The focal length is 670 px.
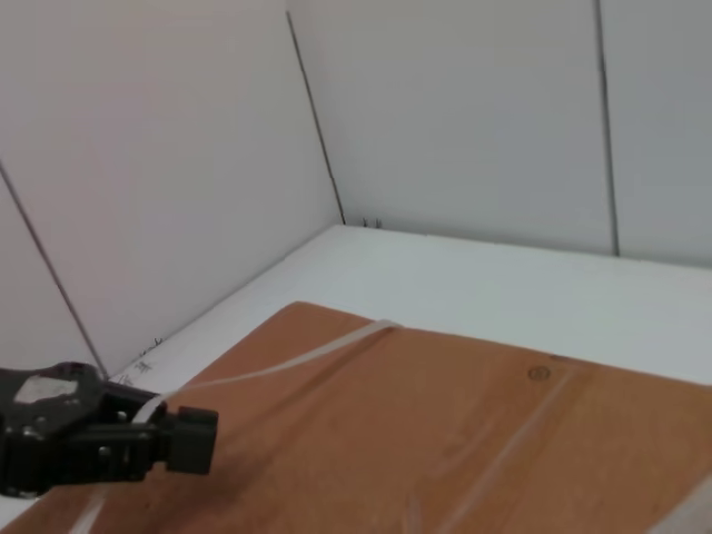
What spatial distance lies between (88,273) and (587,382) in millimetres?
539

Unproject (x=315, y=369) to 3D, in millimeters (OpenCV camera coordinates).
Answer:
(-47, 99, 655)

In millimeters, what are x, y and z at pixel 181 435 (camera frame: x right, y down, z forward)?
(-113, 104, 421)

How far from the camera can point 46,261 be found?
72.1 centimetres

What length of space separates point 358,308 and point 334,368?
12.8 centimetres

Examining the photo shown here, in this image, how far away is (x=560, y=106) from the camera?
2.255 feet

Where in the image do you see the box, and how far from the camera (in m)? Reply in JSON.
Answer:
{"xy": [445, 445], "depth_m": 0.510}

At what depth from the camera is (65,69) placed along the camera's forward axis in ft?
2.302

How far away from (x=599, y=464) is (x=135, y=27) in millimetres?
639

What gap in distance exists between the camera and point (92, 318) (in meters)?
0.769

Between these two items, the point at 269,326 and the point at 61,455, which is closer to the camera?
the point at 61,455

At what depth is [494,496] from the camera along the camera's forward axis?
45.6 cm

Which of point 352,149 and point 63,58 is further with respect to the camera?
point 352,149

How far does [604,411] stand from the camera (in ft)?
1.630

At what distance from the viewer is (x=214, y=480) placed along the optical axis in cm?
54.8

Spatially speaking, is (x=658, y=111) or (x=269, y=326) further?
(x=269, y=326)

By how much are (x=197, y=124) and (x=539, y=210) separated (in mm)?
419

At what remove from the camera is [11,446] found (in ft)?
1.221
